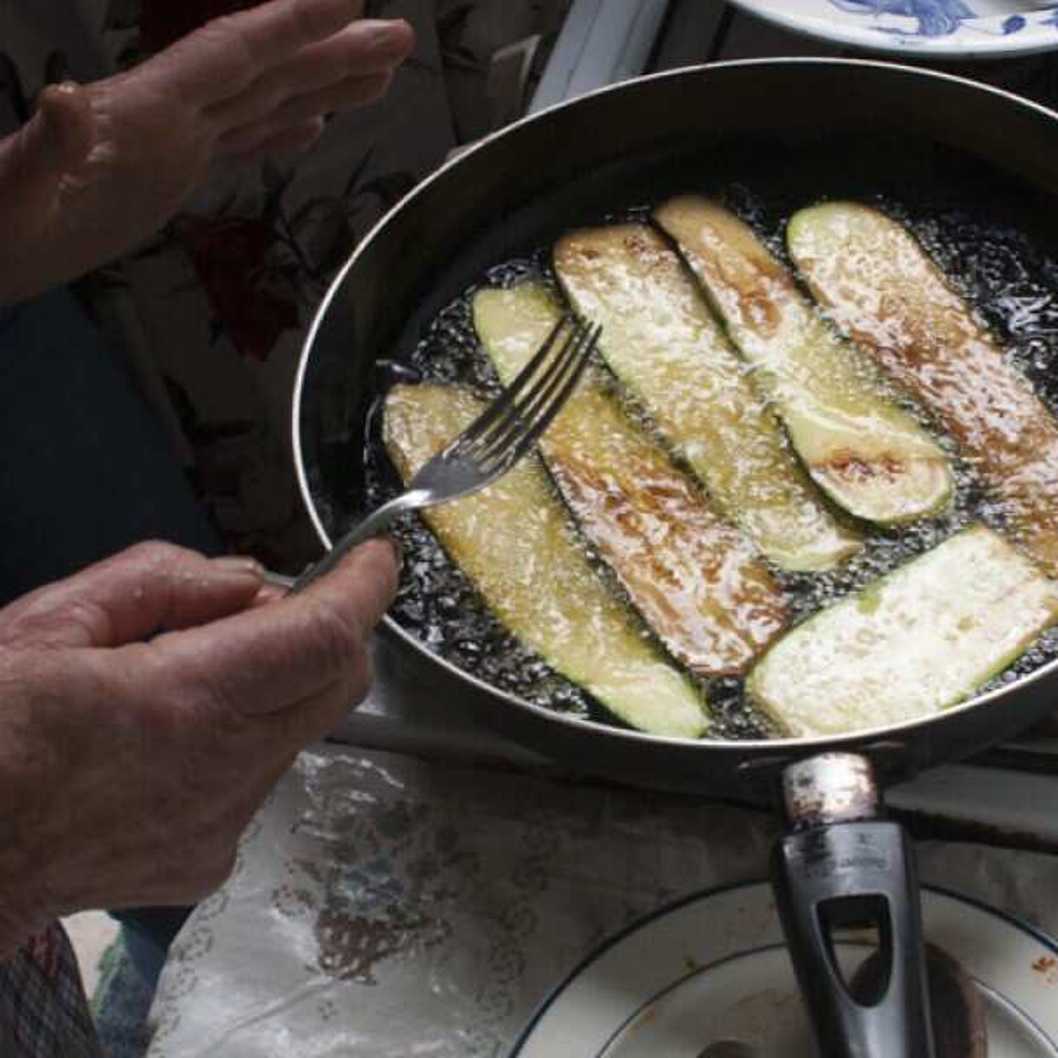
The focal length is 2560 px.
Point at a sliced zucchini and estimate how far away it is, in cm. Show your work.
Position in the image: (642, 508)
Edge pixels: (482, 289), (754, 660)
Apparent size = sqrt((754 - 482)**2 + (660 - 289)**2) = 460 px
True size ~ 14.2 cm
Distance = focal length * true size / apparent size = 2560 * 14.2 / 460 = 79.0 cm
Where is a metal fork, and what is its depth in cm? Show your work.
Position in the image: (484, 437)
Edge pixels: (286, 590), (601, 331)
Apparent size = sqrt((601 - 286)**2 + (590 - 331)**2) = 408 px
True size ~ 12.1 cm
Distance = focal length * true size / apparent size = 2560 * 12.1 / 408 = 75.9 cm
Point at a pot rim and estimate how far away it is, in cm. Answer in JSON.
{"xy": [843, 738], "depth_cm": 65.6}
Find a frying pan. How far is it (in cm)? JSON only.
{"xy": [792, 159], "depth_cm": 88.6}
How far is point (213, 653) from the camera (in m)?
0.654
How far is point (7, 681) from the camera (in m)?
0.656
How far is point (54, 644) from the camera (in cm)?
66.8
